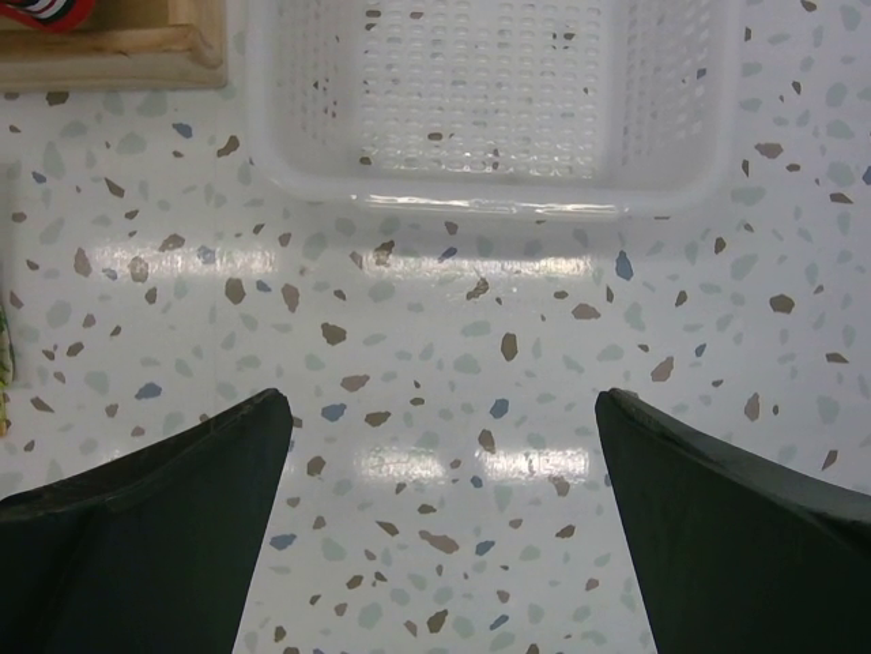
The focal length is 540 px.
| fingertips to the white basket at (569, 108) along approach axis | 293 mm |
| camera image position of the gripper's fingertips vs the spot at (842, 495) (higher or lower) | higher |
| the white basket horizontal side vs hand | right |
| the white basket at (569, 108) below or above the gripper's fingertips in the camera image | above |
